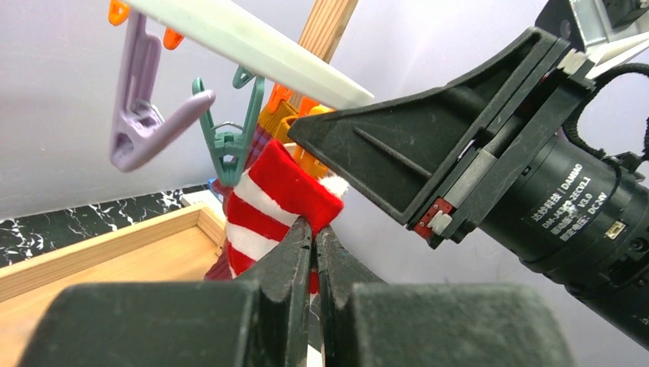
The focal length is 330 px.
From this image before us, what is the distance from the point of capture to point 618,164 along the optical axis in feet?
0.471

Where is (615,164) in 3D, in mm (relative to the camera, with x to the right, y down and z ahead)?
(130, -10, 143)

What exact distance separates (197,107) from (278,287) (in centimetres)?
8.7

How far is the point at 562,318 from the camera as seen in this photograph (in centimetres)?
54.7

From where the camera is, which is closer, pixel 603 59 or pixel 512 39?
pixel 603 59

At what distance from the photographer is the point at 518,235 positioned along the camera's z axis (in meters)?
0.149

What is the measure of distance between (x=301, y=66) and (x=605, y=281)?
0.157 metres

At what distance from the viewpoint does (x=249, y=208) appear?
16.1 cm

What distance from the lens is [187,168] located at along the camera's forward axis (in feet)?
2.443

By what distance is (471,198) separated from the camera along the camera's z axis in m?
0.137

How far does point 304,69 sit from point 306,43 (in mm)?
292

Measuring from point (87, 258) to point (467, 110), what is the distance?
0.570 meters

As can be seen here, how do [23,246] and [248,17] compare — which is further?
[23,246]

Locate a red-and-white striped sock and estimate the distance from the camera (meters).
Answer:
(269, 202), 0.155 meters

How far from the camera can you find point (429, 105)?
0.156m

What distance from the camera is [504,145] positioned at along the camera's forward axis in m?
0.141

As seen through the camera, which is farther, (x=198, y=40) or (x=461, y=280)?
(x=461, y=280)

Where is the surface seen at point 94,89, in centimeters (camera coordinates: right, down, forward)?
(-36.2, -15.7, 52.7)
